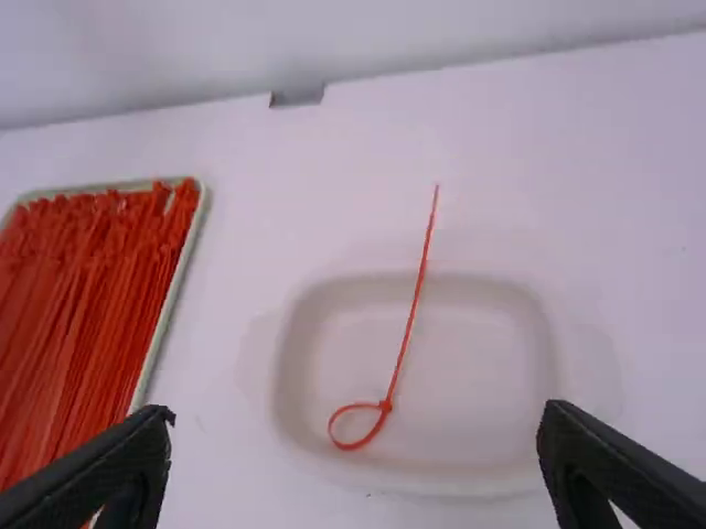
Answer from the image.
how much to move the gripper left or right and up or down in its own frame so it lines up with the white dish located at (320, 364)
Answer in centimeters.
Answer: 2.7cm to the left; 13.5cm down
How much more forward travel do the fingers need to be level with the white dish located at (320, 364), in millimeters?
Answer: 194mm
